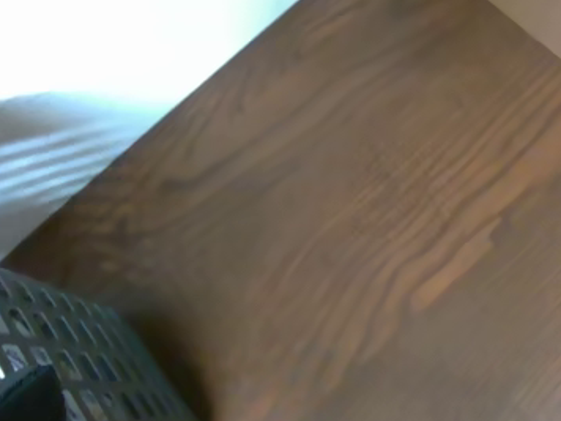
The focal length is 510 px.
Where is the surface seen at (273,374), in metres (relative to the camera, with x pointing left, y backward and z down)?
(0.005, -0.488, 0.156)

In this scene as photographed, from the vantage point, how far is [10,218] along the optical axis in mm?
587

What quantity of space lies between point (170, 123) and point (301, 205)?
0.19 m

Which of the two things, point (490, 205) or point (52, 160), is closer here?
point (490, 205)

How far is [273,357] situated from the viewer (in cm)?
49.2

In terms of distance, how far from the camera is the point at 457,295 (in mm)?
449

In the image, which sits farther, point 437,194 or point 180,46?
point 180,46

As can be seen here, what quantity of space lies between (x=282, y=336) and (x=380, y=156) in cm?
20.1

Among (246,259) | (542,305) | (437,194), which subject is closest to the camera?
(542,305)

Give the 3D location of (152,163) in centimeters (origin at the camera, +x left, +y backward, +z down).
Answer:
(14.1, -59.8, -5.3)

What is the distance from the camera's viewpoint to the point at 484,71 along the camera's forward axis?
0.49 metres

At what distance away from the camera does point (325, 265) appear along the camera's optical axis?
0.50 m

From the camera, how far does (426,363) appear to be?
1.454ft

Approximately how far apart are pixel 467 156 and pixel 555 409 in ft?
0.78

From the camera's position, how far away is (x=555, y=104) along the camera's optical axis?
1.519 feet

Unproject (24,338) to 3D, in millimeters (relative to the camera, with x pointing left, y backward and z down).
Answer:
(162, -348, 82)

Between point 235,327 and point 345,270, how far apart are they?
0.405ft

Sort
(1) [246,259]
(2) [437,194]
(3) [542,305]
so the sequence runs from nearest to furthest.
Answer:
(3) [542,305] → (2) [437,194] → (1) [246,259]

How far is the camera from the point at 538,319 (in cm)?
42.1

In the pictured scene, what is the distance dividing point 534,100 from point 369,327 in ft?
0.89

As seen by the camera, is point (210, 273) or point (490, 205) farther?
point (210, 273)

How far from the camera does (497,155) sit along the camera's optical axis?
1.540 feet

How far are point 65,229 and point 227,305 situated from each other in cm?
22.1
